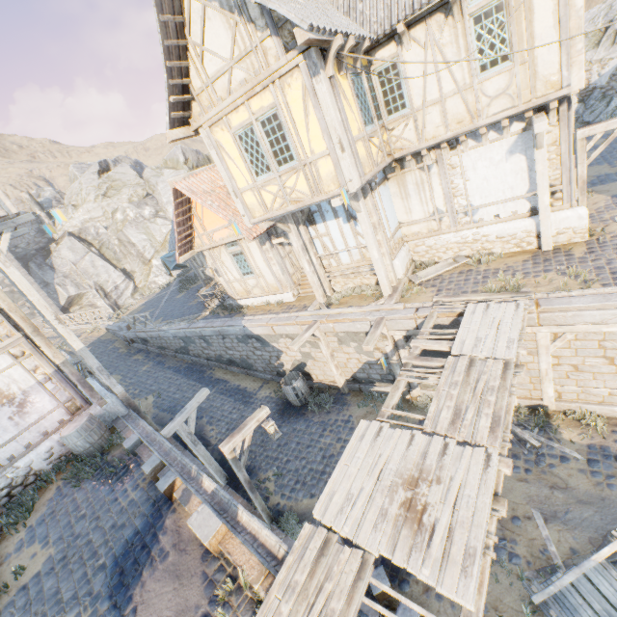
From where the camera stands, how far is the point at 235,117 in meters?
8.16

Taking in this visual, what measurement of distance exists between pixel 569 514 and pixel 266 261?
38.9 ft

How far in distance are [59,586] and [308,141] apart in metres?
10.9

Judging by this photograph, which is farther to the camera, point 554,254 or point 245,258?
point 245,258

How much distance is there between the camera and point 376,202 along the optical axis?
9883 mm

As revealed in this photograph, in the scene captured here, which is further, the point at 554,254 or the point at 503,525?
the point at 554,254

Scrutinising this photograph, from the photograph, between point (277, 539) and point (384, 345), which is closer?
point (277, 539)

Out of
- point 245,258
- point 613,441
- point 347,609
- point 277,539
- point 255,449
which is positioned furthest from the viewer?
point 245,258

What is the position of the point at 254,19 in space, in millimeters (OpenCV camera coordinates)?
(-1174, -6223, 6648)

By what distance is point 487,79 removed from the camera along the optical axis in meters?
7.73

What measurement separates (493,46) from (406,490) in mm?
9896

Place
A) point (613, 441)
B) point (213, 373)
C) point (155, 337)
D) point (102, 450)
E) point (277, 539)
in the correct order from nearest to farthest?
point (277, 539) < point (613, 441) < point (102, 450) < point (213, 373) < point (155, 337)

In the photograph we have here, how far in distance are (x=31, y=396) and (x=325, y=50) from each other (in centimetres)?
1232

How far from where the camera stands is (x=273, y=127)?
7.84 meters

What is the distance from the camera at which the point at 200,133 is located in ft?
30.3

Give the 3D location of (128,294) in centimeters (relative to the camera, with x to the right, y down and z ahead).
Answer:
(-2371, -184, 4069)

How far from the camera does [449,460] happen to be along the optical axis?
4922mm

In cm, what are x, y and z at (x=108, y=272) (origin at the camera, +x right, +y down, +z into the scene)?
(-2606, -471, 4019)

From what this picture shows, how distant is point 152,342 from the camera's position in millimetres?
19312

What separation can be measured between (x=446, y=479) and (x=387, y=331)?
5.24 metres

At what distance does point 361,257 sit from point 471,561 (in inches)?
353

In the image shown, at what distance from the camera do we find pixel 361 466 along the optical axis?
544 centimetres

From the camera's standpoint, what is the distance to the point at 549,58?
708cm
